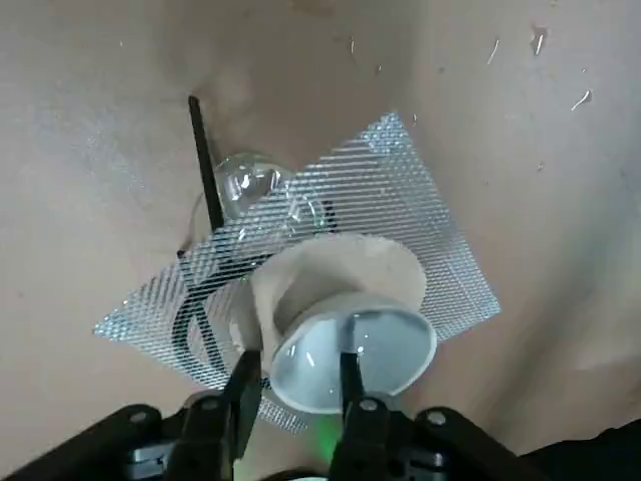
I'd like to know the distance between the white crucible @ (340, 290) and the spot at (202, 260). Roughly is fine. 5cm.
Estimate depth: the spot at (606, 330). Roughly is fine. 54cm.
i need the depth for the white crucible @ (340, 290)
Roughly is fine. 15cm.
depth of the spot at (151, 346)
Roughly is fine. 15cm.
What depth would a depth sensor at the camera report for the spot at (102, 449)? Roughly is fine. 9cm.
